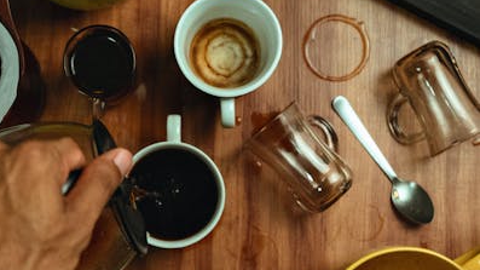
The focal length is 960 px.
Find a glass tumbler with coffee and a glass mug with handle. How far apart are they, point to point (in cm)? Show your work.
Glass tumbler with coffee: at (100, 64), depth ≈ 81.4 cm
Glass mug with handle: at (304, 158), depth ≈ 83.6 cm
Difference in the image plane ≈ 19.1 cm
Depth difference = 83.6 − 81.4 = 2.2 cm
Total distance = √(difference in the image plane² + depth difference²) = √(19.1² + 2.2²) = 19.2 cm
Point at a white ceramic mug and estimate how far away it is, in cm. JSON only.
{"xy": [209, 165], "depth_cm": 79.7}
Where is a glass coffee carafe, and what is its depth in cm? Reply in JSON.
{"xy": [109, 227], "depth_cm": 70.4}
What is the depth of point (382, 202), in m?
0.826
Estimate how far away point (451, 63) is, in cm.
81.7
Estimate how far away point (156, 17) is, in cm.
82.7
